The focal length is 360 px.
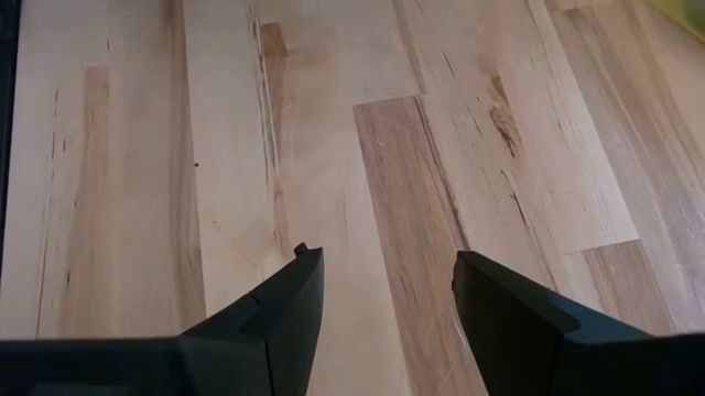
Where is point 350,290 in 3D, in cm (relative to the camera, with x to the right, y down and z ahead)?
(-0.4, 4.5, 17.4)

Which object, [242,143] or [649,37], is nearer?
[242,143]

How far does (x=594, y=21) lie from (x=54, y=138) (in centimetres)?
32.2

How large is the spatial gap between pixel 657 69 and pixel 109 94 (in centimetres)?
31.9

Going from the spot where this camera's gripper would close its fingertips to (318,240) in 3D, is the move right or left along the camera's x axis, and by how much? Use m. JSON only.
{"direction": "left", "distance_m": 0.031}

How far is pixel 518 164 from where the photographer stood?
7.65 inches

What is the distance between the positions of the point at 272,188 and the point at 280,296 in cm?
12.0

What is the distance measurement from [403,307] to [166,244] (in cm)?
12.1

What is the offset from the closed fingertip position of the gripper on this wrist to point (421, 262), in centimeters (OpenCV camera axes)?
(2.0, 1.3, 7.0)

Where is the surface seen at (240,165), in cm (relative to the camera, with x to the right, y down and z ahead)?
(-6.3, -1.8, 19.0)

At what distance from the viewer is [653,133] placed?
20.2 centimetres

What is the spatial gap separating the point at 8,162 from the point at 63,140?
2.8 centimetres

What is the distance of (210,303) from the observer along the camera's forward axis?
171mm

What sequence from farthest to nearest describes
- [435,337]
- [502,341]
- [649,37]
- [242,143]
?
[649,37], [242,143], [435,337], [502,341]

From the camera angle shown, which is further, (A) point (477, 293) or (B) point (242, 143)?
(B) point (242, 143)

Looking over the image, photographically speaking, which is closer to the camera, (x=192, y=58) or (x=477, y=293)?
(x=477, y=293)

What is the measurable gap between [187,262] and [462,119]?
6.40 inches

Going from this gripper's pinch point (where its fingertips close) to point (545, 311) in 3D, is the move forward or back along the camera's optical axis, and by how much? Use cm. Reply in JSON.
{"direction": "back", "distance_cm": 4.3}

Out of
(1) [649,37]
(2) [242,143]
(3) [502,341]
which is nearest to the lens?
(3) [502,341]

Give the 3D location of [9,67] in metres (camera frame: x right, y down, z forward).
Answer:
(-0.195, -0.073, 0.199)

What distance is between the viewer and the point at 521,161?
0.640ft

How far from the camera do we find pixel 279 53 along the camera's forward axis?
0.210 meters

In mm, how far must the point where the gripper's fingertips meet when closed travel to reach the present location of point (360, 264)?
71

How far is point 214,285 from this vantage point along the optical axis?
6.82 inches

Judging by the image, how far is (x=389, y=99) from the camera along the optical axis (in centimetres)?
20.3

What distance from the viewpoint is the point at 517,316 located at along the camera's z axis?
70mm

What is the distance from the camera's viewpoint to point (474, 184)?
0.191 metres
